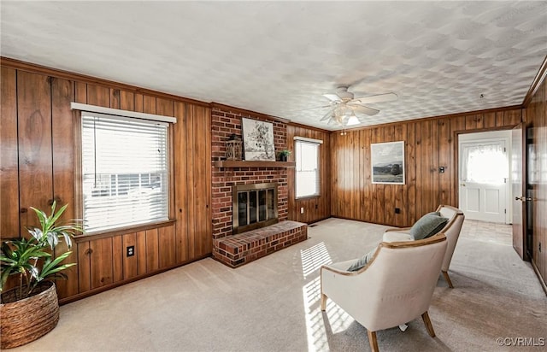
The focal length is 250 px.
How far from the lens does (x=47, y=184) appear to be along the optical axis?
2.38m

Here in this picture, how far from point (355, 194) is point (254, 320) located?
454 centimetres

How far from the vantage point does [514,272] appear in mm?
3027

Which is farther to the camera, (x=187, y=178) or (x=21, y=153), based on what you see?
(x=187, y=178)

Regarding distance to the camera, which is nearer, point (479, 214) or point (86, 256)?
point (86, 256)

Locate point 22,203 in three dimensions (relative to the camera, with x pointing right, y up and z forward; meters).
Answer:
(-2.29, -0.25, 2.26)

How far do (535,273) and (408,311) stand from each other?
8.17ft

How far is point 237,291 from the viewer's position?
2676 mm

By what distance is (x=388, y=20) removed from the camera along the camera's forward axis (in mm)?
1647

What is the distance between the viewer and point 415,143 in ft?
16.8

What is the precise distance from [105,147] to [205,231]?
172 centimetres

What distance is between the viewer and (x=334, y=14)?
1.58 metres

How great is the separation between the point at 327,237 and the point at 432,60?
3.28 m

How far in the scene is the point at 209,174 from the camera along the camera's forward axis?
374 cm

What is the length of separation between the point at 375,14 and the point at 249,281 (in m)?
2.80

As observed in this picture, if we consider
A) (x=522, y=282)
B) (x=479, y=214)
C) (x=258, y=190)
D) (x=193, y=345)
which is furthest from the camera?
(x=479, y=214)

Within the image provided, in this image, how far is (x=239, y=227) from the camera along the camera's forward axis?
4.03 m

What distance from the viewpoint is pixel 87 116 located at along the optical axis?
8.57ft

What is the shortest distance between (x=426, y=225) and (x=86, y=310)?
3.50 metres

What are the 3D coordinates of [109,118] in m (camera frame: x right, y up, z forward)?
(-1.83, 0.64, 2.75)

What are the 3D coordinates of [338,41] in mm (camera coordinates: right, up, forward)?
(508, 1045, 1916)

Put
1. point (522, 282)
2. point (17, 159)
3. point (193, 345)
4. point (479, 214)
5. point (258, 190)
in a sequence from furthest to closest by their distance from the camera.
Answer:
point (479, 214) → point (258, 190) → point (522, 282) → point (17, 159) → point (193, 345)

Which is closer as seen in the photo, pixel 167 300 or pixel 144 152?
pixel 167 300
